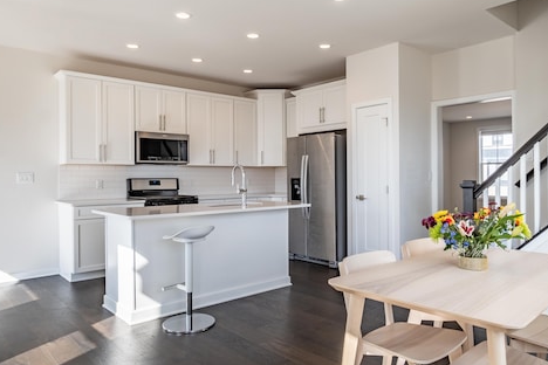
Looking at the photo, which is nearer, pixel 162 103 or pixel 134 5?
pixel 134 5

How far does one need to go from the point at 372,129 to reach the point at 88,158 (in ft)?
11.0

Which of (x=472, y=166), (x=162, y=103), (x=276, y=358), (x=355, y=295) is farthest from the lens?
(x=472, y=166)

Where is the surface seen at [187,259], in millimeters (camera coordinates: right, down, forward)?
(-666, 595, 3251)

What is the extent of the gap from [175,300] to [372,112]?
2960 mm

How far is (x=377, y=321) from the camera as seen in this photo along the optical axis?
3269mm

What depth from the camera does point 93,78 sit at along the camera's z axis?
16.2 feet

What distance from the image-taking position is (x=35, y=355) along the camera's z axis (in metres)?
2.77

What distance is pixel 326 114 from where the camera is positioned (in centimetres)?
566

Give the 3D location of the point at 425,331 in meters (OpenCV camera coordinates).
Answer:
(0.73, 0.71, 1.98)

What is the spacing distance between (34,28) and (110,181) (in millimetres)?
1987

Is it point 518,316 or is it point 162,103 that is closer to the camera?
point 518,316

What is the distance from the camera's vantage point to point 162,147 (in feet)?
18.0

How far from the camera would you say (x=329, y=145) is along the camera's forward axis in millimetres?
5238

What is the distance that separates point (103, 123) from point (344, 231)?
10.6 ft

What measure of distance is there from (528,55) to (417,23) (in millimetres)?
1338

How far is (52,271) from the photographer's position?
16.4 feet

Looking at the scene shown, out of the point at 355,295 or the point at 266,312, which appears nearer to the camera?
the point at 355,295

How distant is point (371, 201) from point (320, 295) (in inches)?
55.1

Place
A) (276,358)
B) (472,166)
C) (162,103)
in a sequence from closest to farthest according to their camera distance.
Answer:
1. (276,358)
2. (162,103)
3. (472,166)

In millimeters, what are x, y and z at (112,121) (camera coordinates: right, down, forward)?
(-1962, -751, 5108)

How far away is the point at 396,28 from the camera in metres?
4.08

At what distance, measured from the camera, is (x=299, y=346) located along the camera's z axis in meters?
2.83
